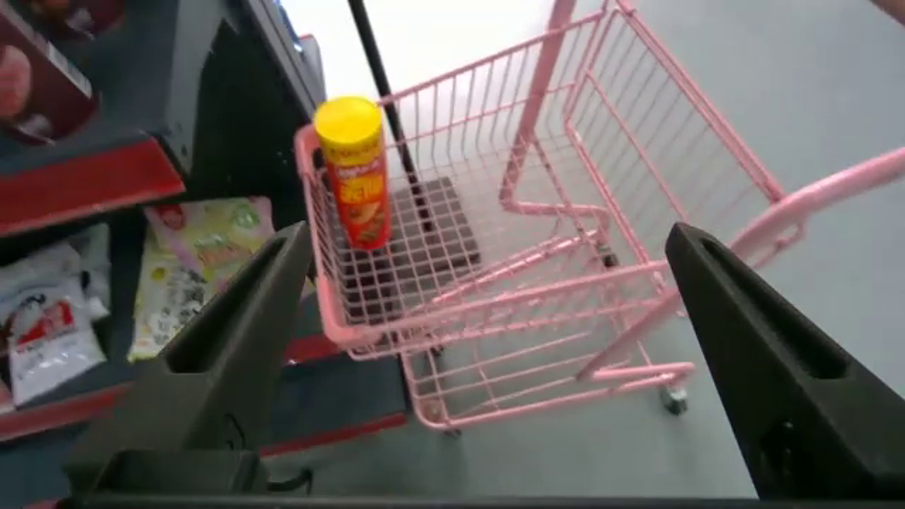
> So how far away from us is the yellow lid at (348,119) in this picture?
Roughly 46.4 centimeters.
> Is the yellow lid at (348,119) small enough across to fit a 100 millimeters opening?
Yes.
